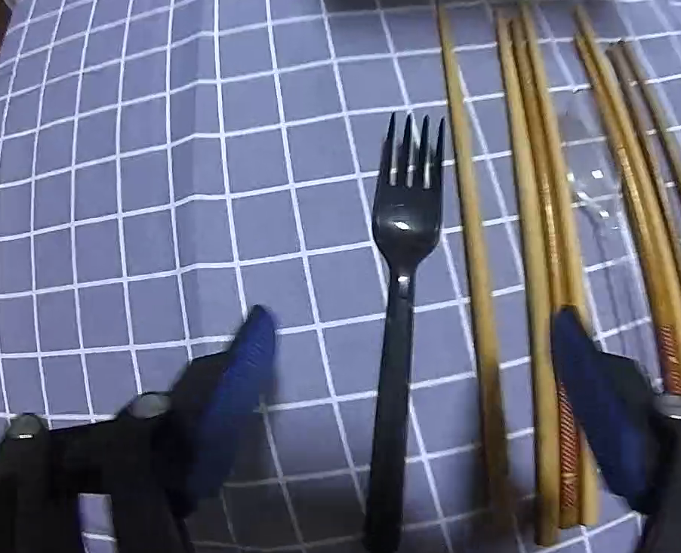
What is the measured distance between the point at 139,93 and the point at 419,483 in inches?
9.01

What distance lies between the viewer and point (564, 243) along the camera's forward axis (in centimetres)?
19.1

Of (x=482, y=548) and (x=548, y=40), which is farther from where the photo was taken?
(x=548, y=40)

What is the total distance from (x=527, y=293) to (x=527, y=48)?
0.428ft

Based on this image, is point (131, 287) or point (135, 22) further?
point (135, 22)

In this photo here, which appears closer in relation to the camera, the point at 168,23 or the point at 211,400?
the point at 211,400

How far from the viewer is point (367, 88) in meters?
0.209

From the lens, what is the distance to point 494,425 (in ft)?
0.595

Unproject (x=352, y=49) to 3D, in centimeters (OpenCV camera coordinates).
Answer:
(0.4, -11.3, 21.3)

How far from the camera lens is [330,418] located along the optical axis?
18.7cm

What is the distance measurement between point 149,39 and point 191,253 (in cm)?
12.7

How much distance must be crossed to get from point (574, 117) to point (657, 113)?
58 millimetres

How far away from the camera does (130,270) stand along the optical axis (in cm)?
20.0

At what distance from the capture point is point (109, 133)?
8.34 inches

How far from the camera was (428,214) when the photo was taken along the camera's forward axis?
0.637 ft

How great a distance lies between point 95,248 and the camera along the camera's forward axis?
20.3 centimetres

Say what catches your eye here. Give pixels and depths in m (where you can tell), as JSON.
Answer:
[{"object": "clear plastic spoon", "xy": [590, 170]}, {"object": "checked tablecloth", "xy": [152, 126], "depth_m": 0.211}, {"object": "black plastic fork", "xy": [403, 283], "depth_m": 0.191}]

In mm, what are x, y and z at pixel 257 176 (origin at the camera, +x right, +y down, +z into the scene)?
(-38, -44, 204)
